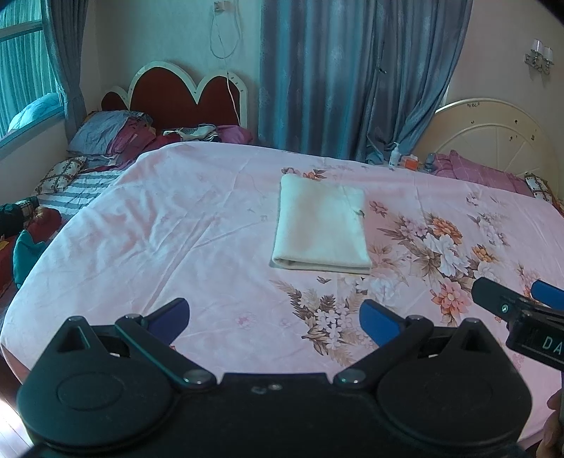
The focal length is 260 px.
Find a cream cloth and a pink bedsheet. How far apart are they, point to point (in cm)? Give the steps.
Cream cloth: pixel (320, 233), depth ≈ 50.6 cm
Pink bedsheet: pixel (187, 224), depth ≈ 54.2 cm
Offset in the image plane ≈ 27.8 cm
Depth offset = 54.2 − 50.6 = 3.6 cm
Distance = √(offset in the image plane² + depth offset²) = √(27.8² + 3.6²) = 28.0 cm
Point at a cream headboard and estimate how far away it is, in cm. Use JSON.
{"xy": [465, 119], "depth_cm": 144.3}
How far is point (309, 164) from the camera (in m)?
0.779
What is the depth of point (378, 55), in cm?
131.0
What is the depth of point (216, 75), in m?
1.615
